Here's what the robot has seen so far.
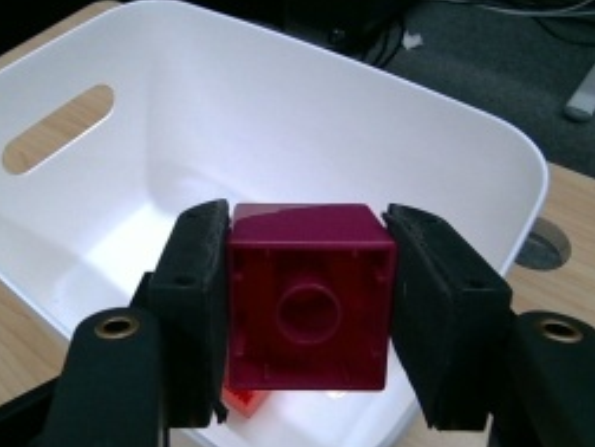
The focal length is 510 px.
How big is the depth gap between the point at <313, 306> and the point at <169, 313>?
2.4 centimetres
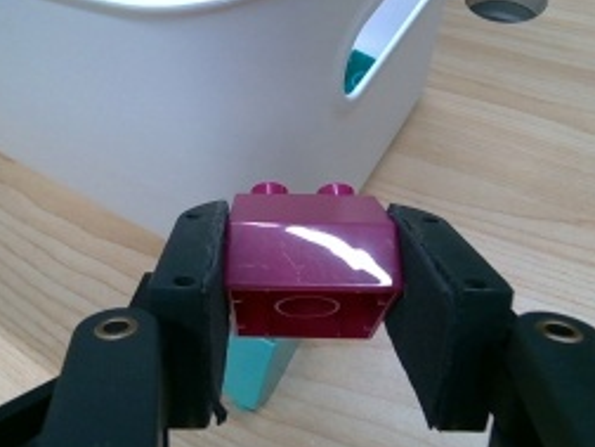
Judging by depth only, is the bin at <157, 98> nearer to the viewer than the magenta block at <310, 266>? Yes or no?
no
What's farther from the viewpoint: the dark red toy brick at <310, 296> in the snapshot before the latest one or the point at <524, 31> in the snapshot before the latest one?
the point at <524, 31> in the snapshot before the latest one
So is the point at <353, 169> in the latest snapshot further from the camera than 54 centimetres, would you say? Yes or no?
no
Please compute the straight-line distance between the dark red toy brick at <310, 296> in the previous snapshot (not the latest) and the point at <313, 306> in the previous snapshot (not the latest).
0.2 centimetres
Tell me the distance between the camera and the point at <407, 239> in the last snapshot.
9.6 centimetres
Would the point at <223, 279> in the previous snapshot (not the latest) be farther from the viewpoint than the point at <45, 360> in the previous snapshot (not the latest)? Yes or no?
no
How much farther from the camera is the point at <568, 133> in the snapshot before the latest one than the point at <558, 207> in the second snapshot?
117.7 centimetres
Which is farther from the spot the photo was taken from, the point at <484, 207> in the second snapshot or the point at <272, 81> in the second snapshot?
the point at <484, 207> in the second snapshot
